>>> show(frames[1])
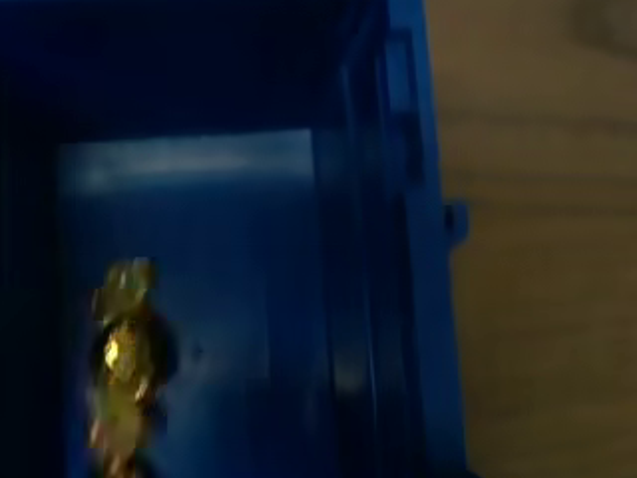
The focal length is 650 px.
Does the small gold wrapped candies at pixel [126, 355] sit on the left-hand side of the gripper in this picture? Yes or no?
yes

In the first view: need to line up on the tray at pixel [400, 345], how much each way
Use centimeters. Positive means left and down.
[-3.2, -0.2]

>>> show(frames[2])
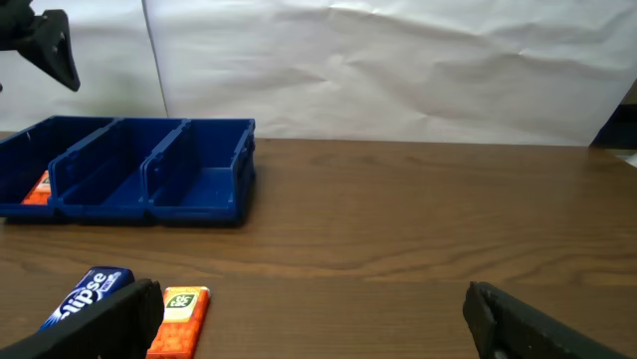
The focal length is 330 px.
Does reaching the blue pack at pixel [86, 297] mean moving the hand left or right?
left

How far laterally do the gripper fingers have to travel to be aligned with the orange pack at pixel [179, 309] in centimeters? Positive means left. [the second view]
11.4

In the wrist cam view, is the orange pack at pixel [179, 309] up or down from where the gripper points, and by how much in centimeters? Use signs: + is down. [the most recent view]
14.2

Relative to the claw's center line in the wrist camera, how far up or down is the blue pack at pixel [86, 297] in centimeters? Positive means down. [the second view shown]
13.4

